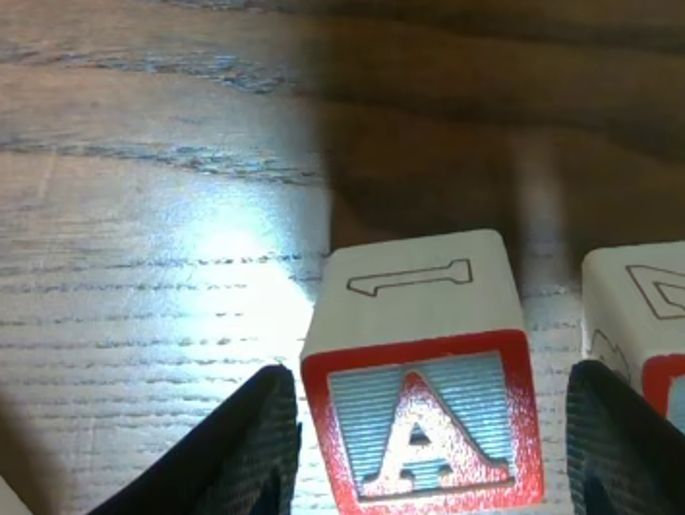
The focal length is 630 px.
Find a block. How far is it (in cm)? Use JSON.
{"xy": [415, 359], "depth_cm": 7.8}
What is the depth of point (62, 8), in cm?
9.4
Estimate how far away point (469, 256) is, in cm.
9.6
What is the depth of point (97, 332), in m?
0.112
